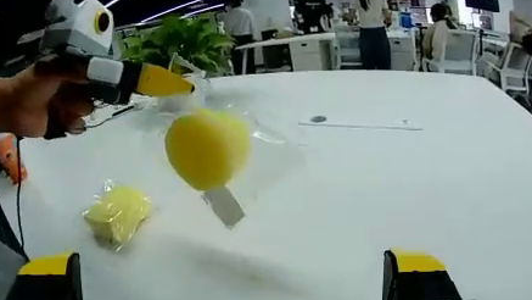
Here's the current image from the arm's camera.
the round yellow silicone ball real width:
7.4 centimetres
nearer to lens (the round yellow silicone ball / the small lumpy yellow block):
The round yellow silicone ball
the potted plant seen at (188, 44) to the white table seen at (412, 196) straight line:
70.6 centimetres
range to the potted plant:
74.2 centimetres
